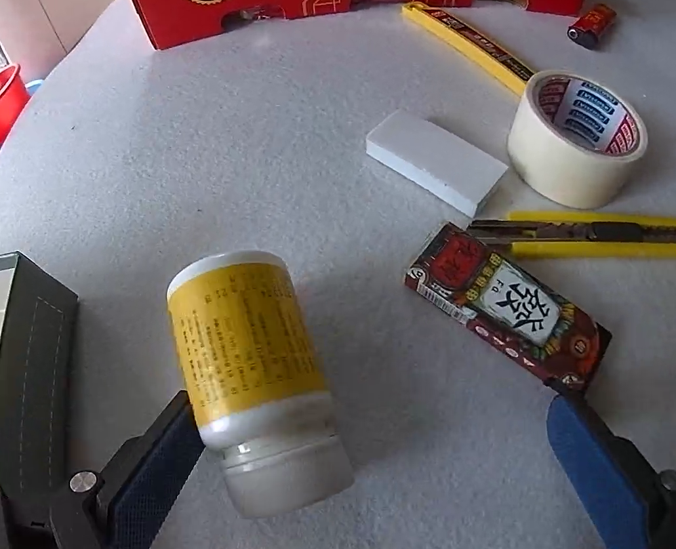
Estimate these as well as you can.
Of the point at <448, 264> and the point at <235, 298>, which one is farther from the camera?
point at <448, 264>

From where the camera is, is the point at <134, 356> the more distant one compared to the point at <229, 486>? Return a boolean.
true

Is the distance from the camera to the point at <471, 260> greater than the distance to the point at <197, 330>? Return a boolean.
true

how far is the point at <197, 330> from the point at <483, 372> in real life
In centimeters, please.
8.1

Checking: how far is the point at <483, 372> from my camera right now (centimeters)?
11.2

